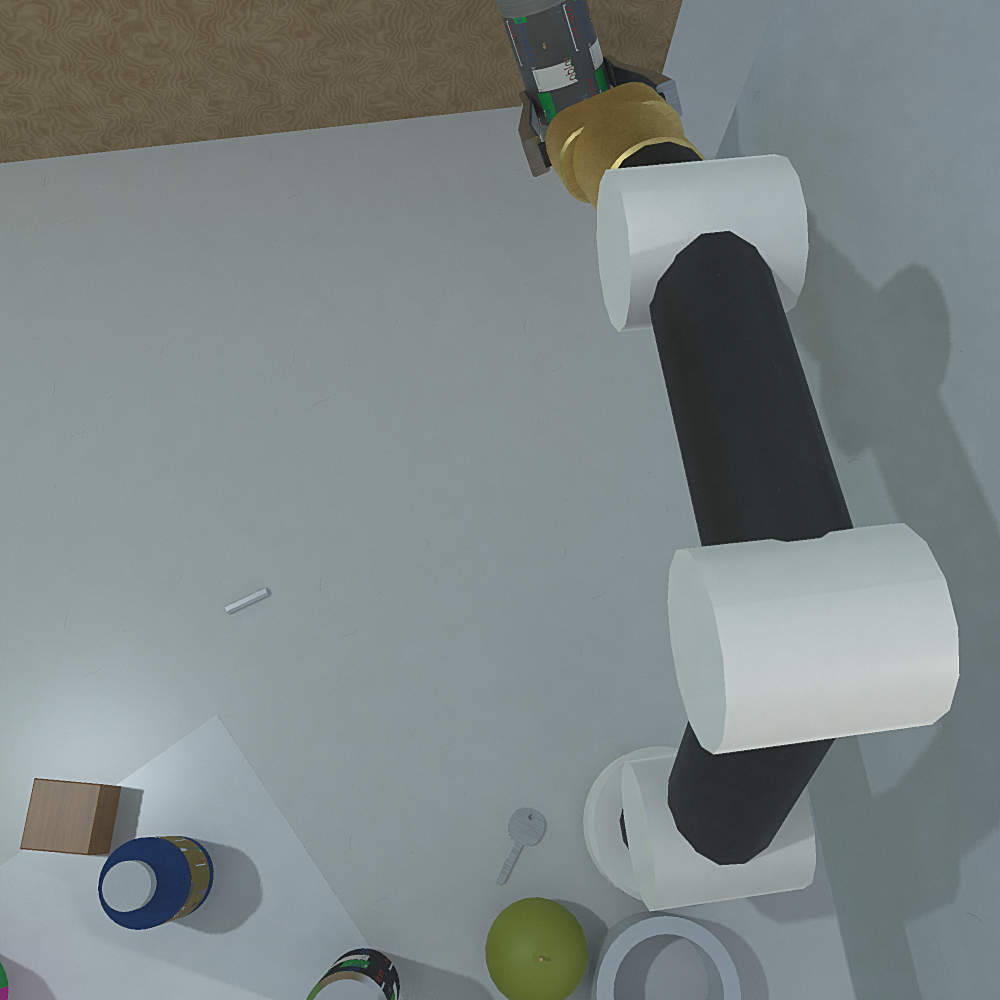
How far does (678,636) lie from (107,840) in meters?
0.515

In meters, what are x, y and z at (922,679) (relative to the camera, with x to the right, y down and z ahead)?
(0.160, 0.068, 0.408)

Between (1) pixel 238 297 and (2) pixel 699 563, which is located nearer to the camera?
(2) pixel 699 563

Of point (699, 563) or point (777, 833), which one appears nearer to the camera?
point (699, 563)

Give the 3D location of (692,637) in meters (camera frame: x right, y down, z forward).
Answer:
(0.079, 0.056, 0.442)

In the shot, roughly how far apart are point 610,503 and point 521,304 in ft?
0.632

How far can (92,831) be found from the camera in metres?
0.748

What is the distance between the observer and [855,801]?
101.9 centimetres

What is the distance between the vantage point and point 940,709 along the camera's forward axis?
0.419 m

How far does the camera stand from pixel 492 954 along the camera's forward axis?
2.410 ft

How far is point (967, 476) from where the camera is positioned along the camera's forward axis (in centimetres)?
73.4

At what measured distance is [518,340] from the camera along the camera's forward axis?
3.024 feet

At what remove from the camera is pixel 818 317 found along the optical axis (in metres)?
0.946

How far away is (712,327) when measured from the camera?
0.502 meters

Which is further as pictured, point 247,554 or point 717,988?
point 247,554

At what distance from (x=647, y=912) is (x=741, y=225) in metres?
0.504

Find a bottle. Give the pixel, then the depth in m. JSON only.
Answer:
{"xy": [555, 53], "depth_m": 0.774}

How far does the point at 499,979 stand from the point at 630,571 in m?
0.319
